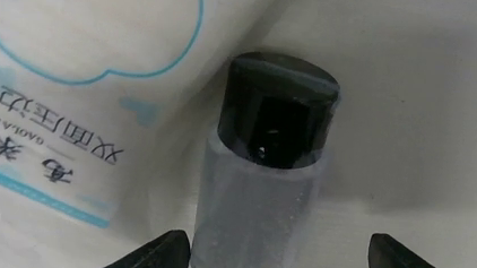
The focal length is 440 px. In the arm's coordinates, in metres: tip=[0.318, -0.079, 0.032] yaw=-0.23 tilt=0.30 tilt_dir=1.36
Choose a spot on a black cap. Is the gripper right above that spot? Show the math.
Black cap: at (280, 98)
Where the gripper would land: (278, 241)
Offset right in the picture: about 0.003 m
Offset up in the picture: about 0.058 m
Picture right, in the arm's axes = (cos(yaw), sin(yaw)) = (cos(-0.23), sin(-0.23)) = (0.974, -0.228)
Picture up, in the arm's axes = (-sin(yaw), cos(yaw)) = (0.228, 0.974)
Move = offset right * picture right + offset up * picture up = 0.003 * (0.974, -0.228) + 0.058 * (0.228, 0.974) = (0.016, 0.056) m
Goal = tip + move = (0.318, -0.079) + (0.016, 0.056) = (0.334, -0.023) m
Distance to move = sqrt(0.016^2 + 0.056^2) = 0.058 m
Lined up (within 0.02 m)? 0.058 >= 0.02, so no
